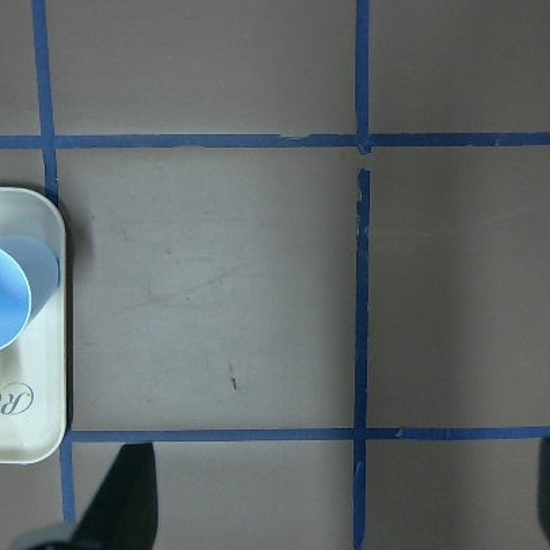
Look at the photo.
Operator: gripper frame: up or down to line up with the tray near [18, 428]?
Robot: down
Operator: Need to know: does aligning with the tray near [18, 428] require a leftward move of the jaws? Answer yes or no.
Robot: Yes.
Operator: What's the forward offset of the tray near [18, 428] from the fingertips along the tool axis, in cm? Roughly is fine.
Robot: 33
